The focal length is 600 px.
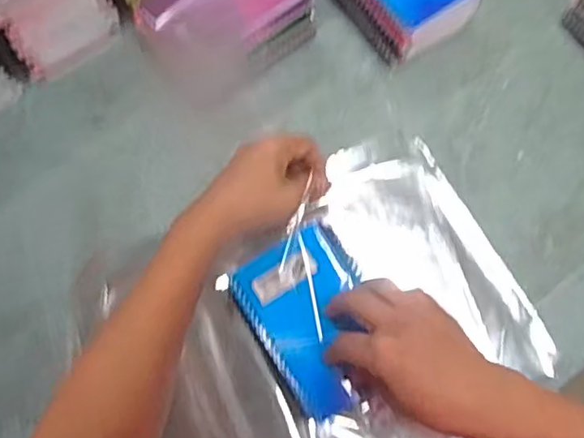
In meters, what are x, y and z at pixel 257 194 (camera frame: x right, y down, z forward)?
(-0.024, -0.018, 0.445)

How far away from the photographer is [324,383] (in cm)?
44.7

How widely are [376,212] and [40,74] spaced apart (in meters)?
0.331

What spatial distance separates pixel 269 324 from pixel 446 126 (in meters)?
0.251

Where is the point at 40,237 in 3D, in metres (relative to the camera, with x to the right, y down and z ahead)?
(-0.219, 0.016, 0.542)

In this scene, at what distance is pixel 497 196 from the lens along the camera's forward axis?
0.528 meters

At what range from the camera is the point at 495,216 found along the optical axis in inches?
20.62

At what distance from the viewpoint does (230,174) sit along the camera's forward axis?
0.446 metres

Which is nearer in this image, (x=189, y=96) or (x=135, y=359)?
(x=135, y=359)

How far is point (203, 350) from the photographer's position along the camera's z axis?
0.511 metres

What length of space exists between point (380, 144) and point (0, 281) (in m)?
0.354

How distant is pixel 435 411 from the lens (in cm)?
35.4

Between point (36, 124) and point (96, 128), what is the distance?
5.4 cm

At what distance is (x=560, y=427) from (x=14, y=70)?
0.527 meters

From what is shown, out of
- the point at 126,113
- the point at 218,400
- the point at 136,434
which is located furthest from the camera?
the point at 126,113

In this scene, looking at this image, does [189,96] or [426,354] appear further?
[189,96]

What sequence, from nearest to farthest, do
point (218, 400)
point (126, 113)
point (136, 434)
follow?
point (136, 434) → point (218, 400) → point (126, 113)

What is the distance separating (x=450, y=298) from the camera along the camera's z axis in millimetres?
527

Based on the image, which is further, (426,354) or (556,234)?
(556,234)

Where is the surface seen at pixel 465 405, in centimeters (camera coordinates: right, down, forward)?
(10.5, 11.1, 35.3)

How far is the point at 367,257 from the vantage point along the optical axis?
0.536 metres

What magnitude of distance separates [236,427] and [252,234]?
16.0cm

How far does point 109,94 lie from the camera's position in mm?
566
